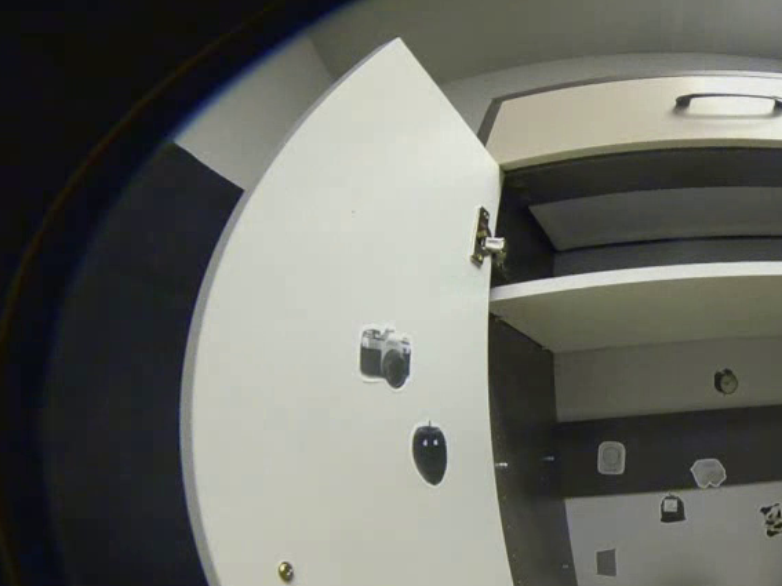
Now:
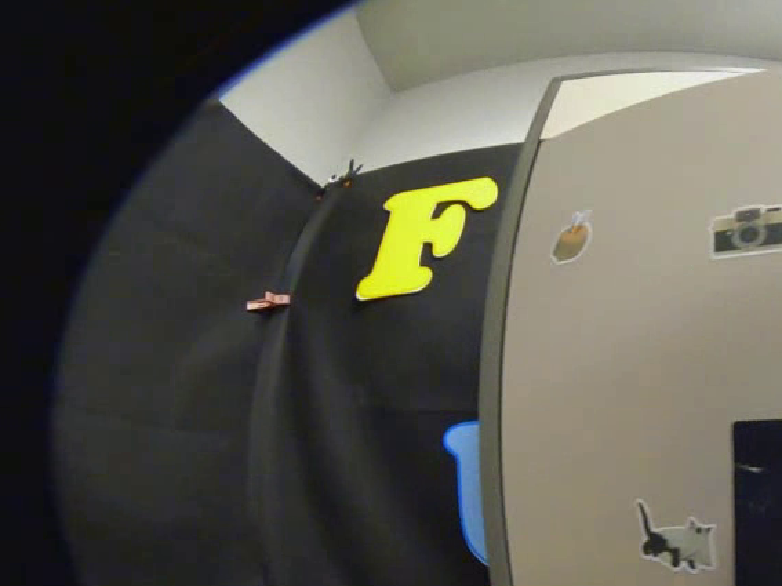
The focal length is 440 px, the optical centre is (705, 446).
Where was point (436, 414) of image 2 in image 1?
hidden
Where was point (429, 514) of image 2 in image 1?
hidden
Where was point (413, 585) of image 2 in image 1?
out of view
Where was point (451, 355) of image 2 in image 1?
hidden
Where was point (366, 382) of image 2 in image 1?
hidden
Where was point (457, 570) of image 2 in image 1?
out of view
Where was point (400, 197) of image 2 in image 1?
hidden
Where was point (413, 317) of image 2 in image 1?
hidden
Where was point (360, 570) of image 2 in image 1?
out of view
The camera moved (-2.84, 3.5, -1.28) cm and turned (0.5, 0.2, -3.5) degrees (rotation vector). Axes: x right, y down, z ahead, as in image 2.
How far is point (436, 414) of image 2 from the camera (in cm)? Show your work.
Match in image 1: hidden, so can't triangulate
Depth ≈ 72.1 cm
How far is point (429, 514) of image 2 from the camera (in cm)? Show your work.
Match in image 1: hidden, so can't triangulate
Depth ≈ 71.7 cm
